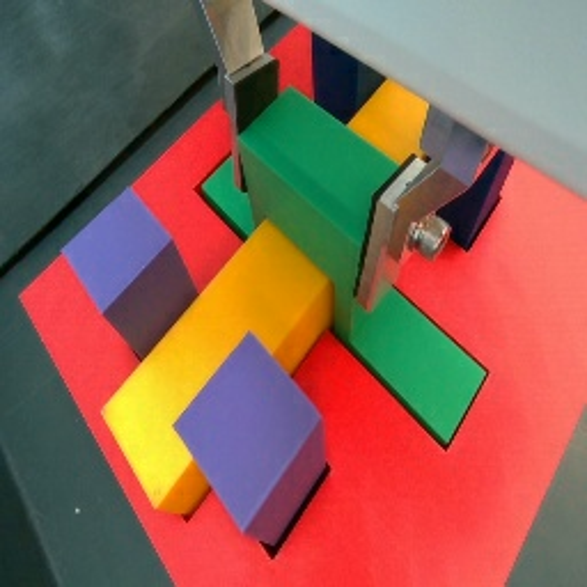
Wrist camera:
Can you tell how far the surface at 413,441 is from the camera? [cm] 14.2 centimetres from the camera.
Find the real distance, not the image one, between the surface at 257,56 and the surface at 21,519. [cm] About 22.1 centimetres.
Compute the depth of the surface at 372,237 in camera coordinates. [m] 0.117 metres from the camera.
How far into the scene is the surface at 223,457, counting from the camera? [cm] 9.5 centimetres from the camera.
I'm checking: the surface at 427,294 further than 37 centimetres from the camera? no
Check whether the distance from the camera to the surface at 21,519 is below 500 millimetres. yes
